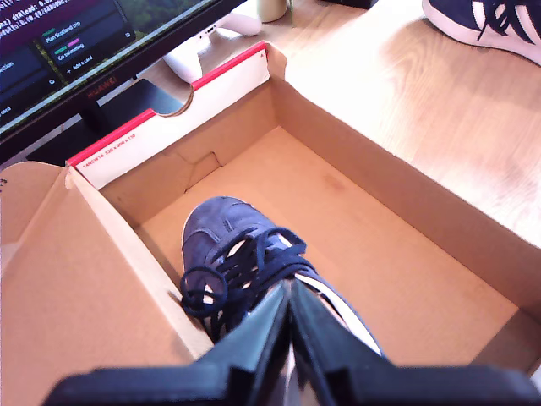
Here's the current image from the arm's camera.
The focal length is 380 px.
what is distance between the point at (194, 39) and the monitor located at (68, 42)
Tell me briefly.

About 238mm.

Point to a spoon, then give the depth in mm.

I'd need a view that shows the spoon, and this one doesn't.

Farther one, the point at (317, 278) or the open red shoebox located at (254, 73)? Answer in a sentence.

The open red shoebox located at (254, 73) sits farther back.

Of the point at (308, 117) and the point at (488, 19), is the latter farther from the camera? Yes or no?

yes

